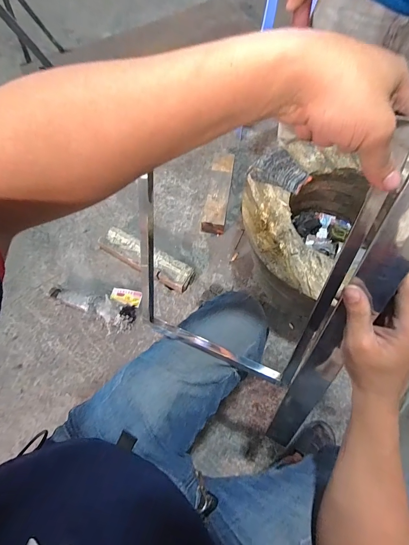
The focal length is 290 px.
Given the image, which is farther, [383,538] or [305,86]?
[383,538]

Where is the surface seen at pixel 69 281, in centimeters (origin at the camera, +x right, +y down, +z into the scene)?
(-52.4, 3.6, 110.7)

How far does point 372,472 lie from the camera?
0.993ft

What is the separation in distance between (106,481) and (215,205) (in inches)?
37.70

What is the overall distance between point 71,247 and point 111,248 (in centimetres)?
20.2

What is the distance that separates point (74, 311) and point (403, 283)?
3.454 feet

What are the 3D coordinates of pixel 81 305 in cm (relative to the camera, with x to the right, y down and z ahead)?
(-44.2, 11.9, 102.9)

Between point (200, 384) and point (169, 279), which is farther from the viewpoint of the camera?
point (169, 279)

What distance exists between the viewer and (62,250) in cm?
117.4

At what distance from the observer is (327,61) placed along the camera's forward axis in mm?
165

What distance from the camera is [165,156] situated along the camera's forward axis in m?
0.200

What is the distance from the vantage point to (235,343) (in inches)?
18.04

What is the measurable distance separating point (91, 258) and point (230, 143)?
82.7 cm

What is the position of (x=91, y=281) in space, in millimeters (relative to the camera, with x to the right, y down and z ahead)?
(-434, 35, 1100)

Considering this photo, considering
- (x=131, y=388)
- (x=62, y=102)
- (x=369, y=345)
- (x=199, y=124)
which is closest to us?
(x=62, y=102)

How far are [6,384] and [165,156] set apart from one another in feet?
3.723

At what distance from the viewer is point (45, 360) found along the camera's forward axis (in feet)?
3.320

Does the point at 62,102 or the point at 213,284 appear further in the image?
the point at 213,284

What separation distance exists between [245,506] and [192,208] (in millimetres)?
1024

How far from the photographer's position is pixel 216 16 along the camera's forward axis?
5.185 feet

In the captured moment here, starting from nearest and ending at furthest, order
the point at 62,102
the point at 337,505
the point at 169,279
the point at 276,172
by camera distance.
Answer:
the point at 62,102, the point at 337,505, the point at 276,172, the point at 169,279

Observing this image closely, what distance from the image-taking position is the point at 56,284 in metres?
1.075

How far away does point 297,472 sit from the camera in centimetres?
43.8
